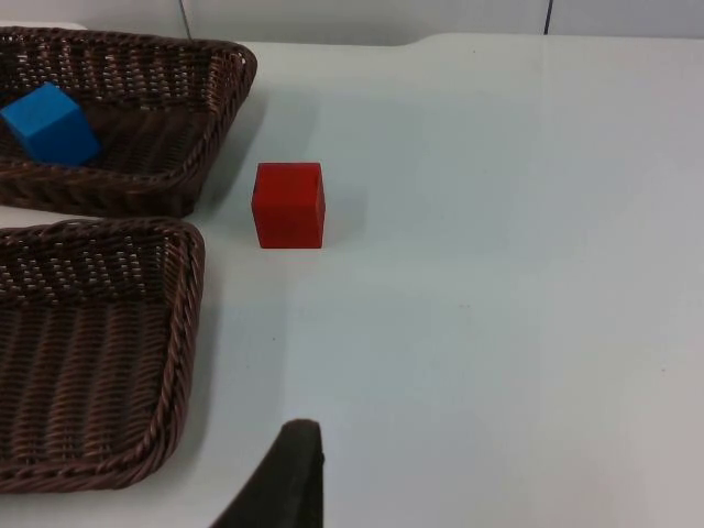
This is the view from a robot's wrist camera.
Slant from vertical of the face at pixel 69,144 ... 3 deg
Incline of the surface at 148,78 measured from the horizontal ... 72 deg
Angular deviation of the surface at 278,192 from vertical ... 89 deg
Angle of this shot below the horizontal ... 48 deg
